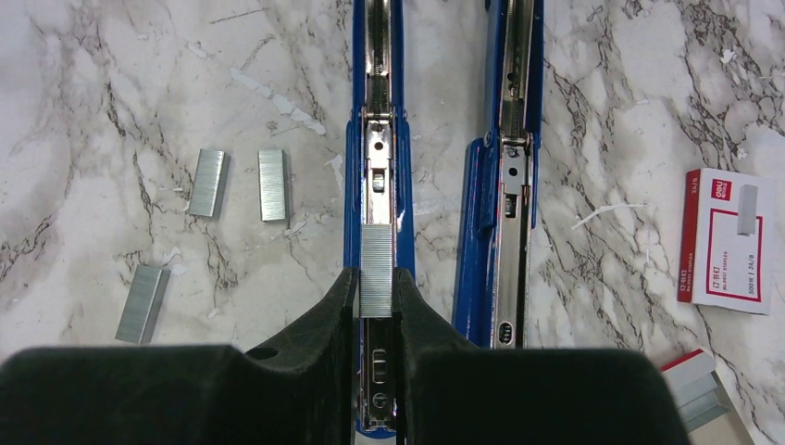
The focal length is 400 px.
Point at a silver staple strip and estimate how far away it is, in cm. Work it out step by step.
Position in the image: (151, 277)
Edge pixels: (127, 300), (159, 309)
Apparent span = √((159 − 127)² + (309 − 300)²) = 33 px
Real span ≈ 1.5 cm
Distance = focal length × real span / apparent span = 400 × 1.5 / 33 = 18.2 cm
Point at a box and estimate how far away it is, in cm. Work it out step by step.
Position in the image: (728, 203)
Edge pixels: (723, 306), (733, 172)
Apparent span = √((733 − 723)² + (306 − 172)²) = 134 px
Real span ≈ 6.7 cm
Distance = focal length × real span / apparent span = 400 × 6.7 / 134 = 20.0 cm
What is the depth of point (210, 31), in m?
0.212
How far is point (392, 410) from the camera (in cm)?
15.9
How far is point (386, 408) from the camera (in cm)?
15.9
